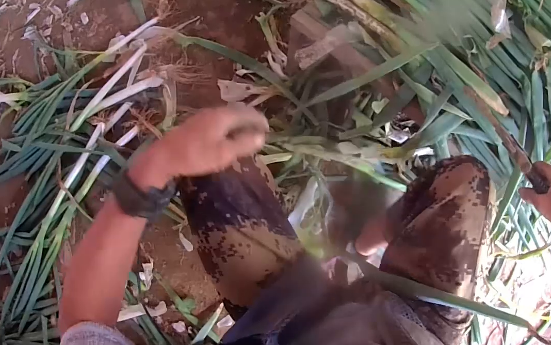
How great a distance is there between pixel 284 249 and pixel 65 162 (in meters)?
0.780

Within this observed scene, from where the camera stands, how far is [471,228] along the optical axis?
0.395m

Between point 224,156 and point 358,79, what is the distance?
385 millimetres

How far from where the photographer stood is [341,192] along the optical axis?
87.4cm

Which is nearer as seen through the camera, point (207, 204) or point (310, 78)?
point (207, 204)

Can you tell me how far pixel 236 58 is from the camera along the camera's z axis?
90.6 centimetres

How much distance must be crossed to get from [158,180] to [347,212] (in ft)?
2.113

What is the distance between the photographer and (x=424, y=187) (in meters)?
0.455

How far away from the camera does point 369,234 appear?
2.777 feet

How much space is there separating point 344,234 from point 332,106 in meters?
0.383

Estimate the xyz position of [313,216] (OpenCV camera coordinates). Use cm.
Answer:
(10.1, 12.0, 84.7)

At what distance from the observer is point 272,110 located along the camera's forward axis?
3.002ft

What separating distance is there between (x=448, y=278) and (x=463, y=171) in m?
0.164

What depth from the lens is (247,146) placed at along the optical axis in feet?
1.228

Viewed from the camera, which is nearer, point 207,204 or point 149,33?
point 207,204

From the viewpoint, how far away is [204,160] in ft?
1.111

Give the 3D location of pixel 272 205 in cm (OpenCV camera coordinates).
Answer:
(-0.4, 4.3, 41.5)

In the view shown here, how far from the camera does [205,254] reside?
15.94 inches

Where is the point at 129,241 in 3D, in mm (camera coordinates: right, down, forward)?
(-165, 76, 323)

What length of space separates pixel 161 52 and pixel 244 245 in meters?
0.745
